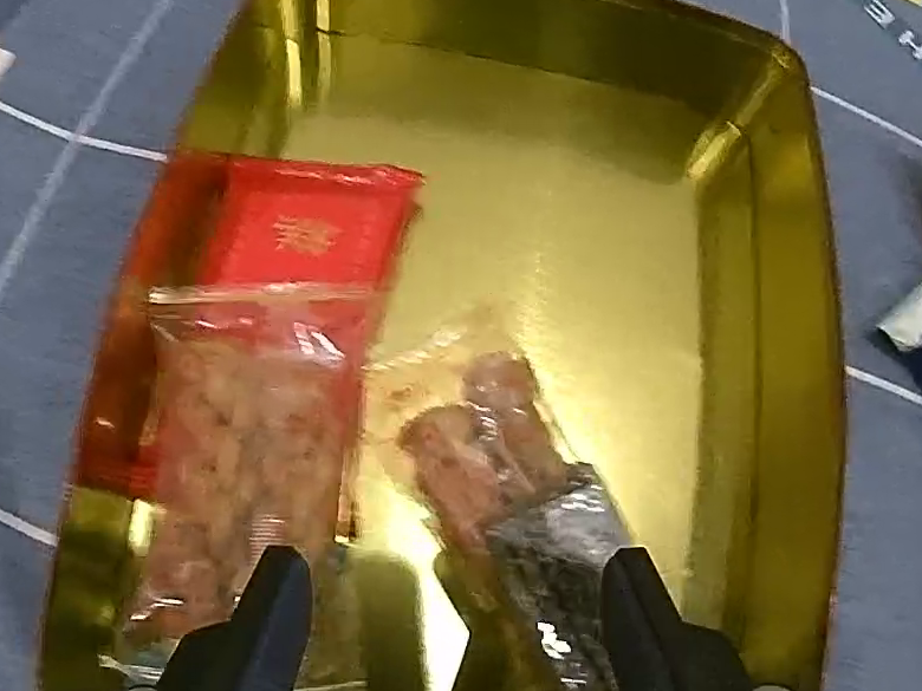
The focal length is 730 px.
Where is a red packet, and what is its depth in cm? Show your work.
Location: (292, 223)
Opposite edges: (216, 220), (403, 231)
Size in pixels = √((403 - 216)² + (231 - 220)²) = 187 px
Real size ≈ 5.4 cm
Depth = focal length · real size / size in pixels = 730 · 5.4 / 187 = 21.1 cm
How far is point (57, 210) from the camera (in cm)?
20.9
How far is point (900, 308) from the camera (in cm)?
22.6
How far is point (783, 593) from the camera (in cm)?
17.1
